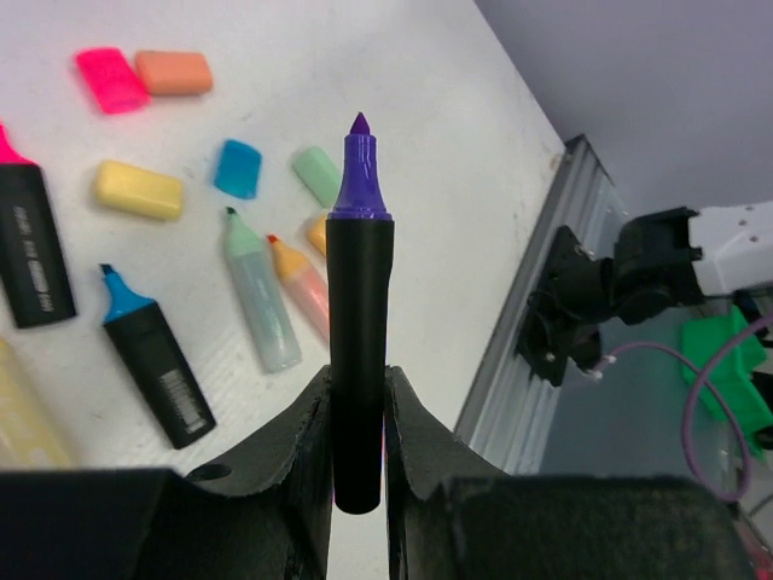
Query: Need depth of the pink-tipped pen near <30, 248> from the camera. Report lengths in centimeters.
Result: 21cm
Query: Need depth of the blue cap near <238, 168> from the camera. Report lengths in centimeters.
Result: 29cm
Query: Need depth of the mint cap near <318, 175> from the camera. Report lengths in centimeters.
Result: 33cm
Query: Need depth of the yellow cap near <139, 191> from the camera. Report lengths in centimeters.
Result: 24cm
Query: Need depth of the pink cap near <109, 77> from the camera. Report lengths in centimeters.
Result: 25cm
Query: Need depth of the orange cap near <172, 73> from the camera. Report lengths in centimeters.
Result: 27cm
